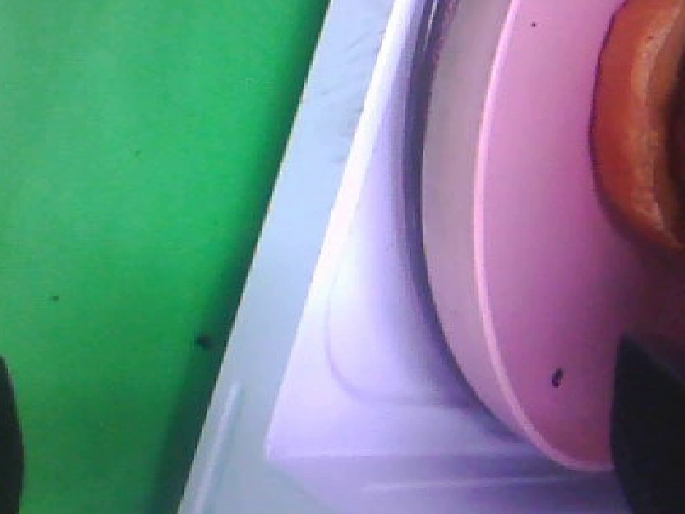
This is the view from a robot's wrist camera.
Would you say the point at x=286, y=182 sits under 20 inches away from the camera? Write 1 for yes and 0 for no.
1
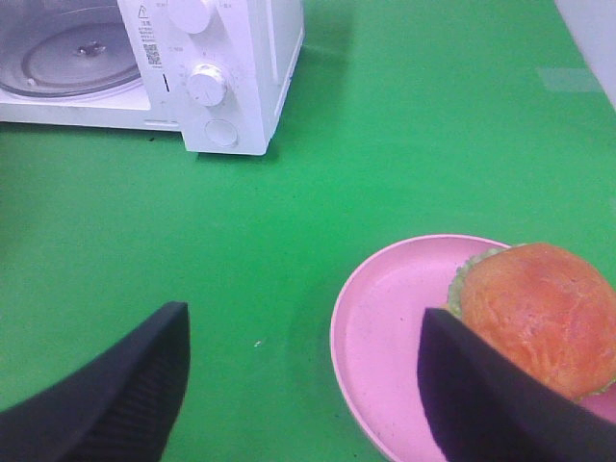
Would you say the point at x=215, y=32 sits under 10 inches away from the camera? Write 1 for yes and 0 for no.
0
